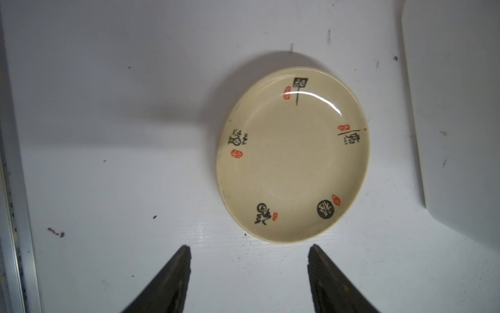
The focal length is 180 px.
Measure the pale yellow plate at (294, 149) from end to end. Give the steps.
True size ≈ 14.9 cm
Endpoints: (259, 237), (326, 73)
Size in pixels = sqrt((326 - 259)^2 + (237 - 73)^2) = 177 px
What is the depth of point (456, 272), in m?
0.281
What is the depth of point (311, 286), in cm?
9.1
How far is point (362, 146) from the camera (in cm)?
17.5
